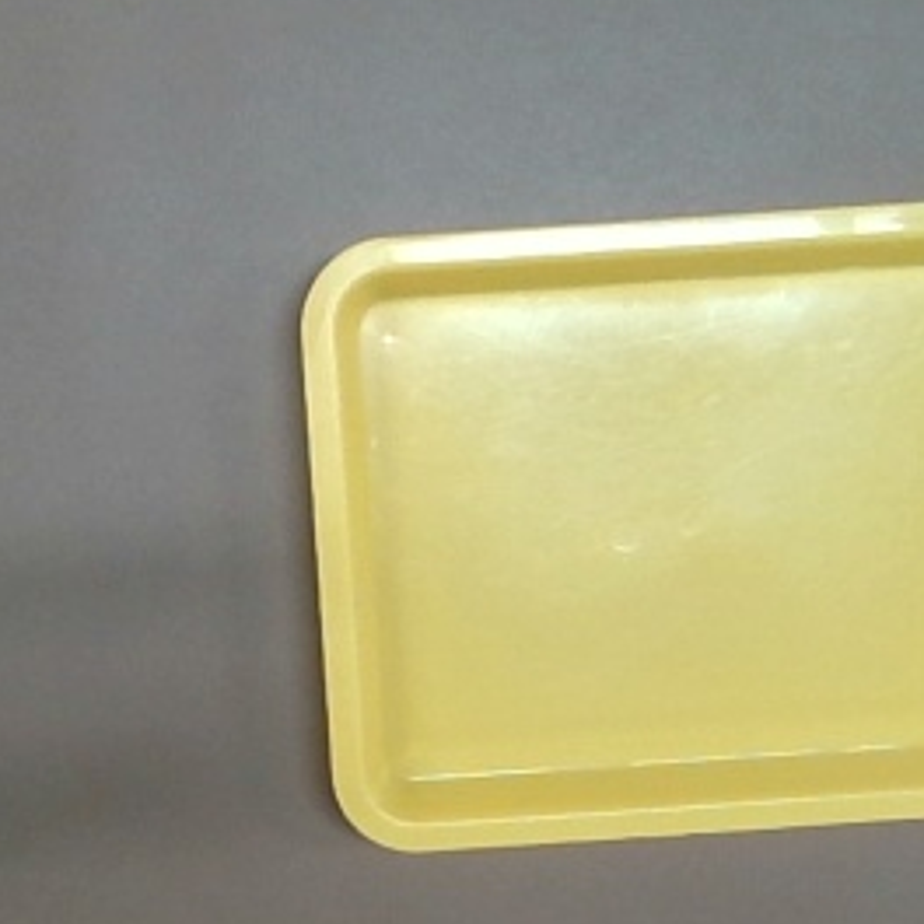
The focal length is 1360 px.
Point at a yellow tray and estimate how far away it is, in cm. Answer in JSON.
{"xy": [708, 509], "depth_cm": 59.9}
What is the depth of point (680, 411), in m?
0.59
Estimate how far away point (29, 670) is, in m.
0.61
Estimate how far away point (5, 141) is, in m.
0.57
